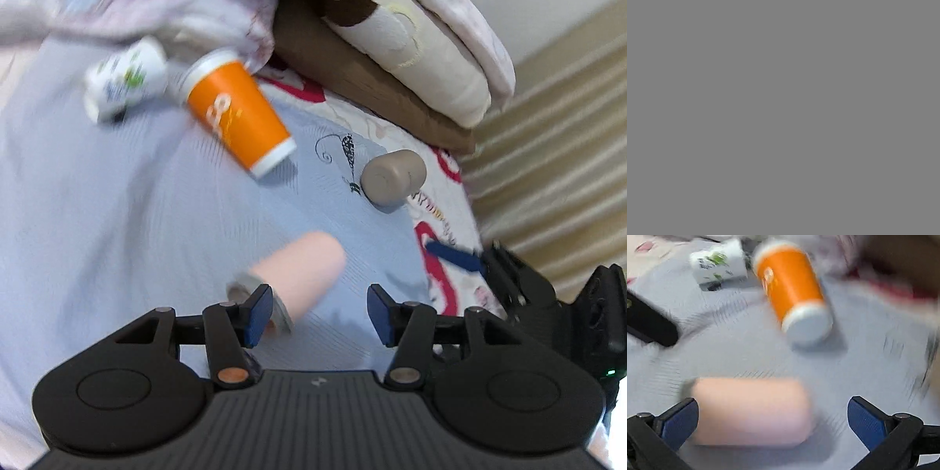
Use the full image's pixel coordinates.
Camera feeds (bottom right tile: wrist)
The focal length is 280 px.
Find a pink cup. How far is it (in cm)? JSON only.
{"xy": [749, 416], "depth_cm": 21.3}
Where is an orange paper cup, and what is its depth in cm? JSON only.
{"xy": [790, 284], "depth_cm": 33.7}
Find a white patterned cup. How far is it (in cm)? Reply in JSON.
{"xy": [719, 264], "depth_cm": 40.4}
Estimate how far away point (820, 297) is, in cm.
32.6
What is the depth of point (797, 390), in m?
0.229
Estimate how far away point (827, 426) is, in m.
0.271
